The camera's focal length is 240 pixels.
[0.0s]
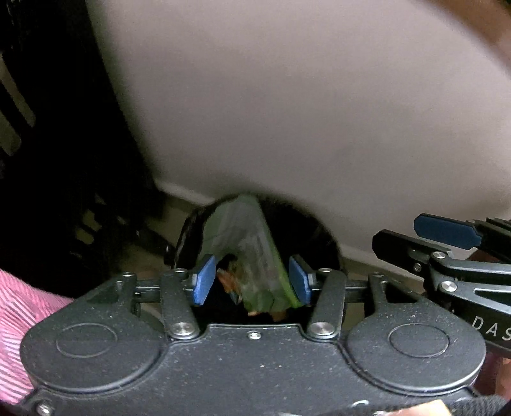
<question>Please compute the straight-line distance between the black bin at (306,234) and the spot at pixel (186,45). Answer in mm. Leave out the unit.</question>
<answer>352</answer>
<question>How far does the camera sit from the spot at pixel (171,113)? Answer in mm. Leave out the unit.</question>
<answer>347</answer>
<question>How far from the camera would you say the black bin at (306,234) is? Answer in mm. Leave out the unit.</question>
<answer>421</answer>
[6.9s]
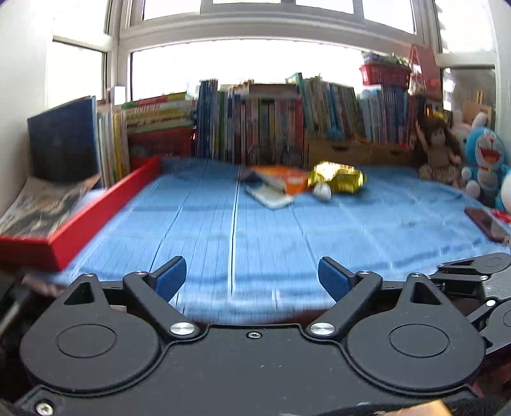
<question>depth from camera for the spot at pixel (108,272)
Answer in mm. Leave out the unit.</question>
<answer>264</answer>
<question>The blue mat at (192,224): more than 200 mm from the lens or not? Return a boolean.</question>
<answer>true</answer>
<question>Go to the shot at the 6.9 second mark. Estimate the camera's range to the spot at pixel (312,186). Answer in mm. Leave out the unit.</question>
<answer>539</answer>
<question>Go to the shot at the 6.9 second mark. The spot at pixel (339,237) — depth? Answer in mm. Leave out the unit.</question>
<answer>355</answer>
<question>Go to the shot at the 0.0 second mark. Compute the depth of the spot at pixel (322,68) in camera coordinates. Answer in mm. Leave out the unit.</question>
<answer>204</answer>
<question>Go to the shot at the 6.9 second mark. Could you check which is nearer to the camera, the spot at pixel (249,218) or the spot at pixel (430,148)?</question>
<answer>spot at pixel (249,218)</answer>
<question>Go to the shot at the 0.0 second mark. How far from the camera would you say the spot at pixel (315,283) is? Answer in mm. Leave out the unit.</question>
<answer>100</answer>
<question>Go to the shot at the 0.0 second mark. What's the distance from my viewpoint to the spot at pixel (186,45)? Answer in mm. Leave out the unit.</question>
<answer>226</answer>
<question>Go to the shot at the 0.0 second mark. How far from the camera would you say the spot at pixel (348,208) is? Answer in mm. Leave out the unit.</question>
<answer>392</answer>
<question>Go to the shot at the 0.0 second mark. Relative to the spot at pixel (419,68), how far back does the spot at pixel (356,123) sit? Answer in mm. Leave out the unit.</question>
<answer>96</answer>
